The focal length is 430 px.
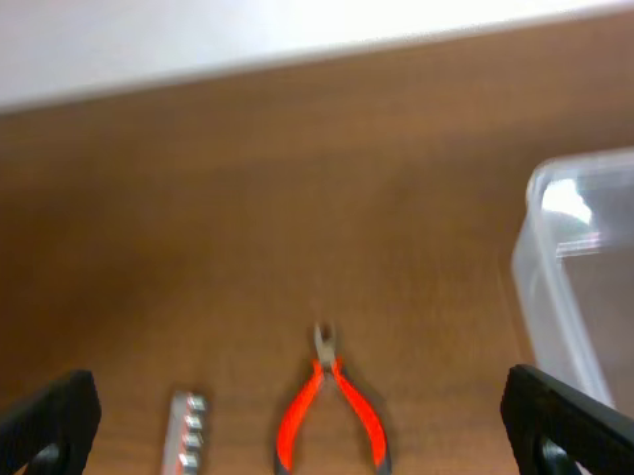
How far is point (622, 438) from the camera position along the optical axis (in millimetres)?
63

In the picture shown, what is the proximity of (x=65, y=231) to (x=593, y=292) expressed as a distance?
0.475m

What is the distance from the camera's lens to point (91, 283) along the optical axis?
39.3cm

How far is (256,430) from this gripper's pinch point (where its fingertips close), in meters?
0.239

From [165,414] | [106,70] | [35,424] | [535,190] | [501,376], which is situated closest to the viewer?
[35,424]

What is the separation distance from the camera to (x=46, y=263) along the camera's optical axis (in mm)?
412

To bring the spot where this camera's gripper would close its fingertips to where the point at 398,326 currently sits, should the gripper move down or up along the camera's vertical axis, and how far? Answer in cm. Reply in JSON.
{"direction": "down", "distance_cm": 3.4}

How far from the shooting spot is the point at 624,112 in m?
0.394

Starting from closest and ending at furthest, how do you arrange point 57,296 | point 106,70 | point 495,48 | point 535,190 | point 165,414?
point 535,190
point 165,414
point 57,296
point 495,48
point 106,70

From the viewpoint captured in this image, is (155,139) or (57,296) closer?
(57,296)

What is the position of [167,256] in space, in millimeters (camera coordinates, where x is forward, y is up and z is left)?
(393, -18, 139)

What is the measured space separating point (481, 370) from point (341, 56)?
1.203 feet

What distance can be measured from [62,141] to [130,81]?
11.0cm

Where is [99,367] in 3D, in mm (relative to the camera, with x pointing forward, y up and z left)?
(349, -108, 181)

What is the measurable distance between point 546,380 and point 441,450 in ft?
0.764

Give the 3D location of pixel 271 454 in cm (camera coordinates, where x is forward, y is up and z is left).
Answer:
(29.7, -15.2, 3.2)

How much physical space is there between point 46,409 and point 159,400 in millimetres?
279

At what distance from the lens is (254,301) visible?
0.357 metres

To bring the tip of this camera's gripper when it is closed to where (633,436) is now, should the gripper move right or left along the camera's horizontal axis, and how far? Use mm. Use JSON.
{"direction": "right", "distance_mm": 50}

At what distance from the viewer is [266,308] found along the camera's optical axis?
352 millimetres

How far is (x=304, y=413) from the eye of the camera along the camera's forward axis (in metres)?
0.307

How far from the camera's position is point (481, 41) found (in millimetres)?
470

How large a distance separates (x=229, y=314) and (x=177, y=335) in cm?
4.6

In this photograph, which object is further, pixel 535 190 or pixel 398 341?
pixel 398 341

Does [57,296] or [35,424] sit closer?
[35,424]

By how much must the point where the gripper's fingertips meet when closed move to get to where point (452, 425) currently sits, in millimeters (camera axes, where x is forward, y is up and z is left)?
(195, -93, -95)

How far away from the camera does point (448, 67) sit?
0.457 m
